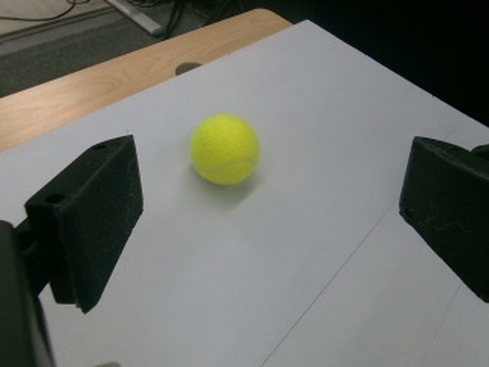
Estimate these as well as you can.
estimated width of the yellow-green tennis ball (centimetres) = 6.1
